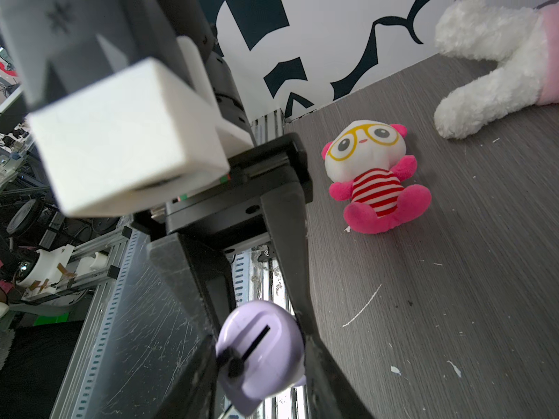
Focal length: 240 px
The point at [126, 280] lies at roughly 582 millimeters from the camera.
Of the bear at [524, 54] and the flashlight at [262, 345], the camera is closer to the flashlight.
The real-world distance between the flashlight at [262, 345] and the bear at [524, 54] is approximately 482 millimeters.
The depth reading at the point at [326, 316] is 353 millimeters.
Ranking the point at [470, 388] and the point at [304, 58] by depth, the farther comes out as the point at [304, 58].
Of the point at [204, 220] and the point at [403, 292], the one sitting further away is the point at [403, 292].
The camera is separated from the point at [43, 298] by 661 millimeters.
